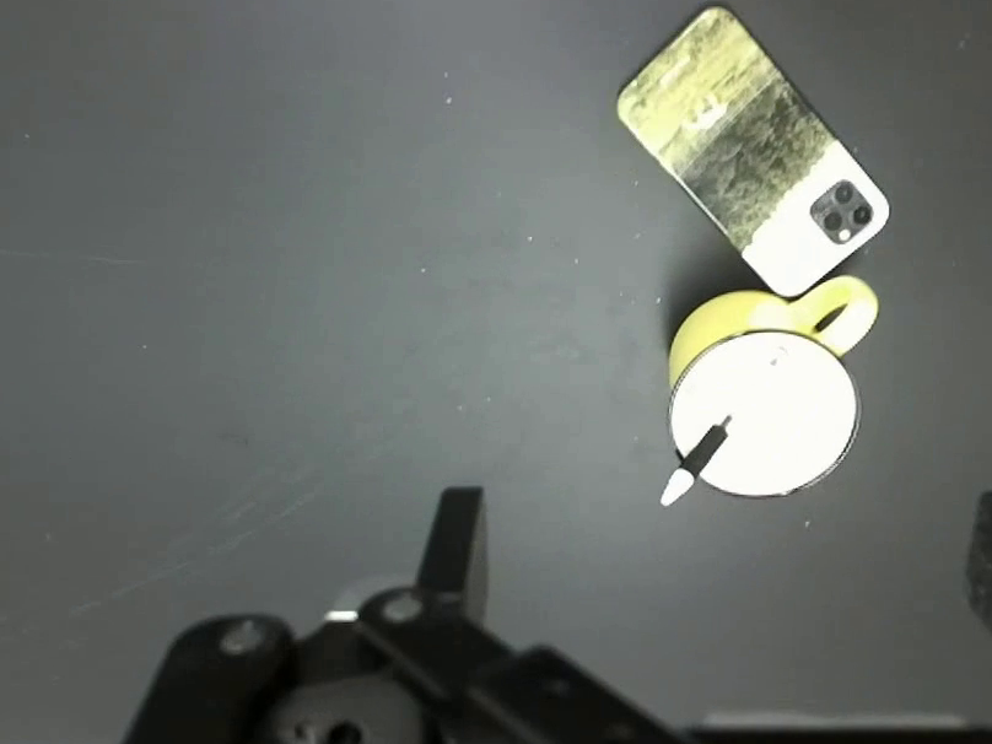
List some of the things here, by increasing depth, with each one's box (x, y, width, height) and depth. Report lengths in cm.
smartphone: [618, 6, 271, 291], 46.9 cm
yellow mug: [669, 276, 210, 111], 49.2 cm

